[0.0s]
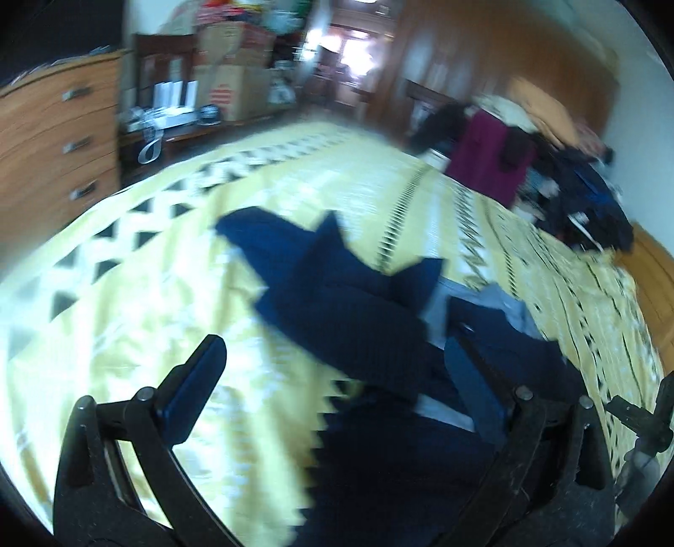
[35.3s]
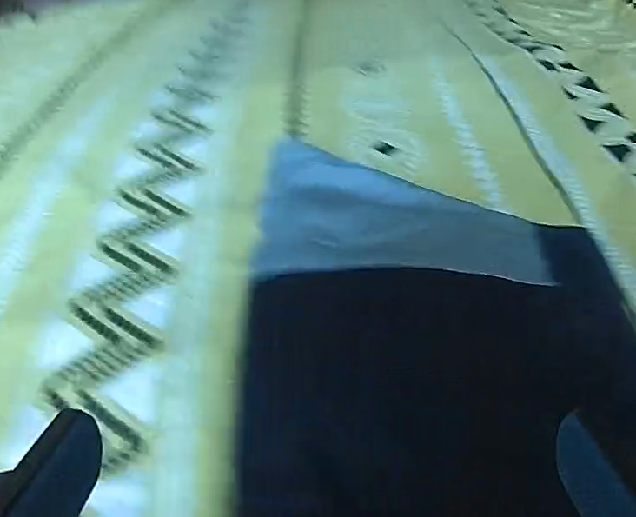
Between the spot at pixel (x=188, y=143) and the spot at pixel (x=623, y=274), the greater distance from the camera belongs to the spot at pixel (x=188, y=143).
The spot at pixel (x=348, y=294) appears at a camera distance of 321 mm.
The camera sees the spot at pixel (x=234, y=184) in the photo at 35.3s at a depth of 462 mm.
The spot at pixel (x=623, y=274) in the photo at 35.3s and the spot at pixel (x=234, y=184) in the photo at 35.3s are 334 mm apart.
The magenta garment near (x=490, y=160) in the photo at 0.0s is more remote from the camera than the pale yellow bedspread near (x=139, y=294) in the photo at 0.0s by 920 mm.
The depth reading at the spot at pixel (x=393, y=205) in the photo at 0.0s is 566 mm.
